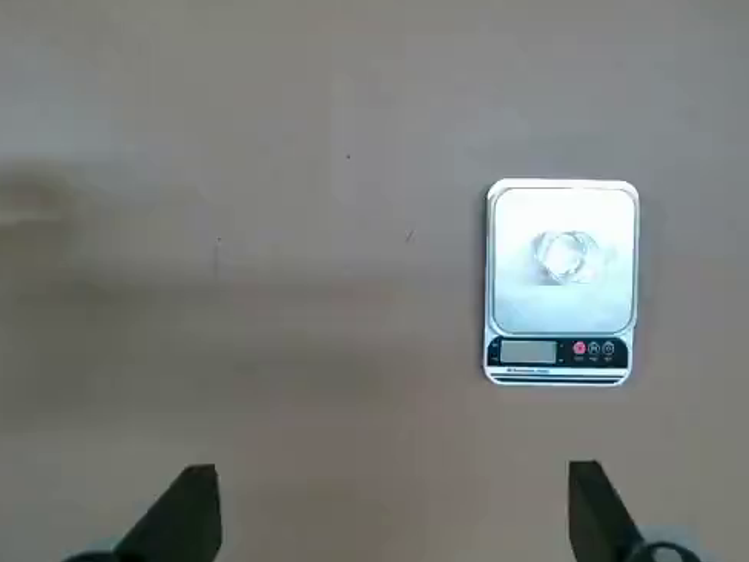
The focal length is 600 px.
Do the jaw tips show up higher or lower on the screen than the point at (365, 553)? higher
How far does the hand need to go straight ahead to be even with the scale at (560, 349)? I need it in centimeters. 42.0 centimeters
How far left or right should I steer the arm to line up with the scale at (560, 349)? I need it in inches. right 5.3 inches
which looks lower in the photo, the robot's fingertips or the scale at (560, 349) the robot's fingertips
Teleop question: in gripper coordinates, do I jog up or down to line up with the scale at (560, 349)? down
